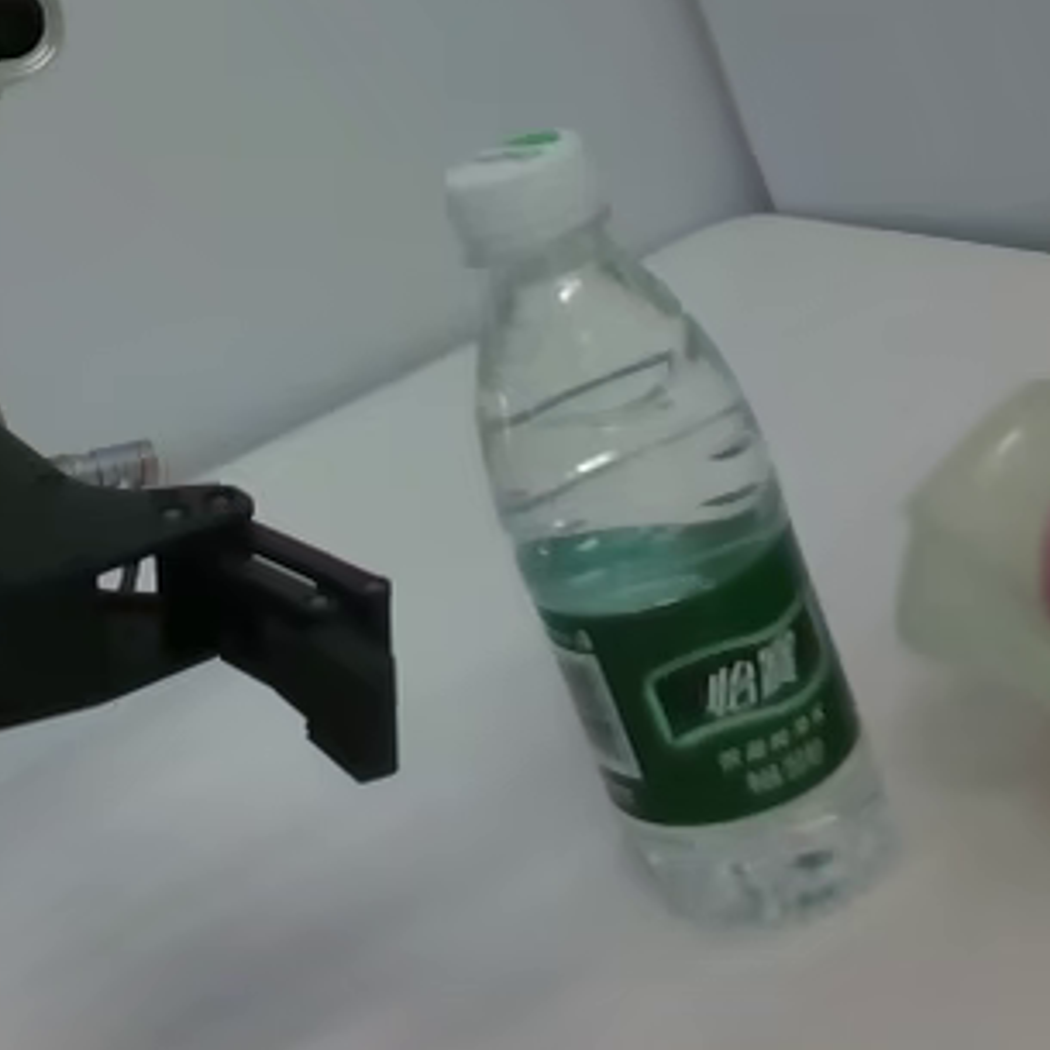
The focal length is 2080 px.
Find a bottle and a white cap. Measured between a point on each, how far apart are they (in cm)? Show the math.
Bottle: at (621, 442), depth ≈ 43.4 cm
White cap: at (531, 191), depth ≈ 42.6 cm
Offset in the image plane ≈ 5.6 cm
Depth offset = 43.4 − 42.6 = 0.8 cm
Total distance = √(offset in the image plane² + depth offset²) = √(5.6² + 0.8²) = 5.7 cm
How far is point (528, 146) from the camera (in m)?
0.44
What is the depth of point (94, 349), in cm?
88.8
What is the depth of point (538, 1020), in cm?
46.0
